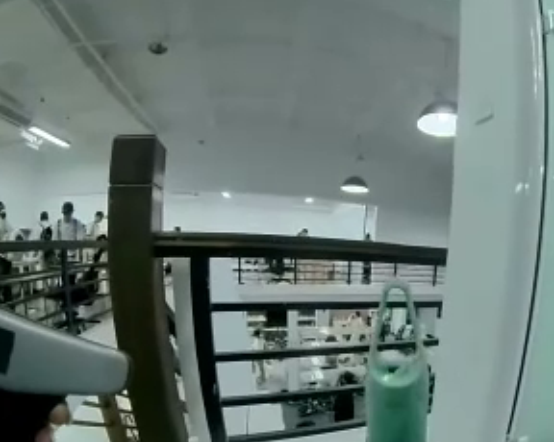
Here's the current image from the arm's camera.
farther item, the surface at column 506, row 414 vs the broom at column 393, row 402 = surface at column 506, row 414
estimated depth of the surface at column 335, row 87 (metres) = 3.96
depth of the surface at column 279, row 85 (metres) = 4.12
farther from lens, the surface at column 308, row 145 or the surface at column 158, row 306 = surface at column 308, row 145
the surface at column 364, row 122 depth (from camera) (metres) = 4.58
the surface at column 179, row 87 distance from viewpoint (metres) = 4.34
